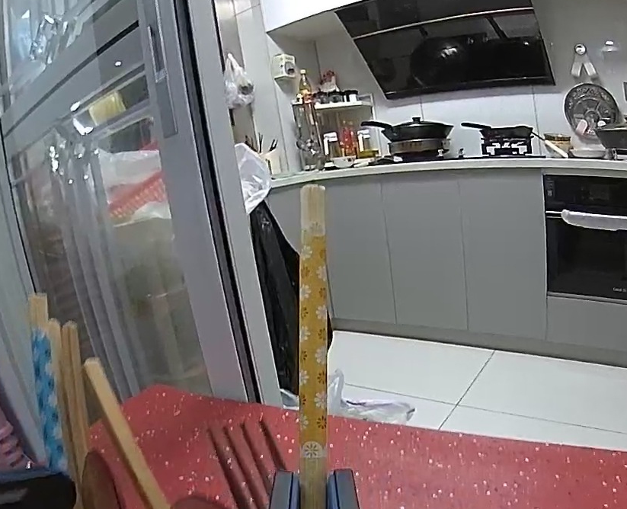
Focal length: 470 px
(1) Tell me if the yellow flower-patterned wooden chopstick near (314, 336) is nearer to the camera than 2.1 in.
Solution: No.
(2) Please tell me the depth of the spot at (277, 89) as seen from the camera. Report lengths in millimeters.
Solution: 2362 mm.
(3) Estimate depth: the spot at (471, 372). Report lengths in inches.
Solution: 65.7 in.
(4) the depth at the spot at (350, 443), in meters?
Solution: 0.430 m.
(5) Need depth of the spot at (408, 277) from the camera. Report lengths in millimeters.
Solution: 2018 mm.
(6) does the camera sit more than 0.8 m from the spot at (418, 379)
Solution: Yes.
